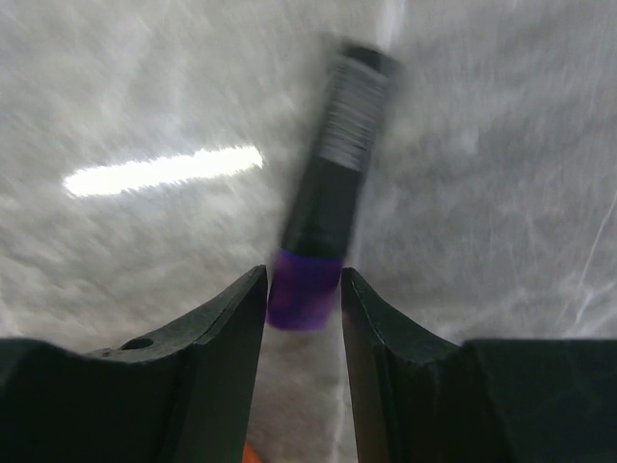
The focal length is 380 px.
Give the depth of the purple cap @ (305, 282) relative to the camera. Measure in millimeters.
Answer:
138 millimeters
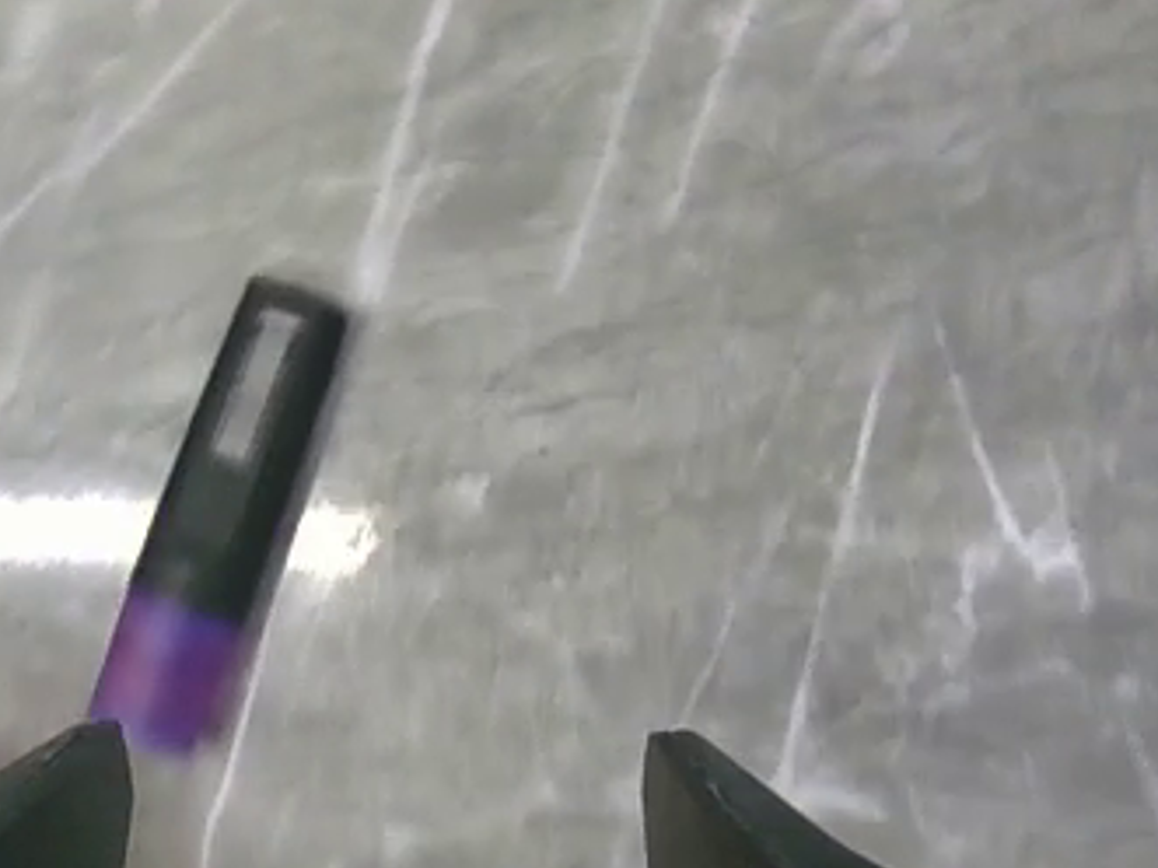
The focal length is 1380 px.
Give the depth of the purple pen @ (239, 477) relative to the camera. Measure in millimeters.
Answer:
297 millimeters
